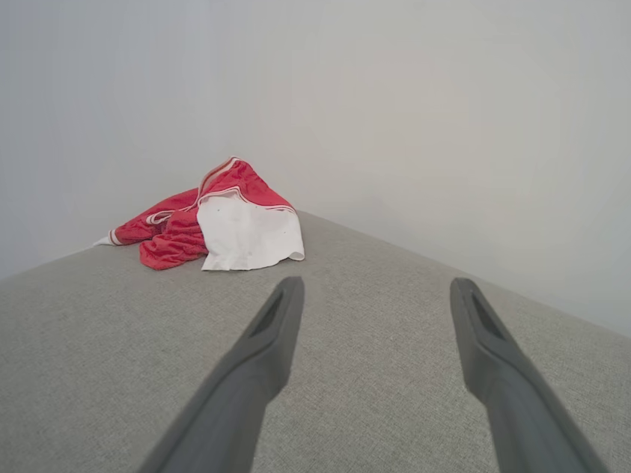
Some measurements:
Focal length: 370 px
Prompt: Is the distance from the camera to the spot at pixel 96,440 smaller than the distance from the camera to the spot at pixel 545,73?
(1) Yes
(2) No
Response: (1) Yes

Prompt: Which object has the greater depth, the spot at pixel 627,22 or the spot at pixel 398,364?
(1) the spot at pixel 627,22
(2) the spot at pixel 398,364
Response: (1) the spot at pixel 627,22

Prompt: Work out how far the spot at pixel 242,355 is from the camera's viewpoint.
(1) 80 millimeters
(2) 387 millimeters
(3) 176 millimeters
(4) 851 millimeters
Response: (1) 80 millimeters

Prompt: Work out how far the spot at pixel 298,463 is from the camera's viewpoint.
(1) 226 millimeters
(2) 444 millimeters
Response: (1) 226 millimeters

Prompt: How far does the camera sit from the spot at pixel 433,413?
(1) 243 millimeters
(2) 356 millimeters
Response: (1) 243 millimeters

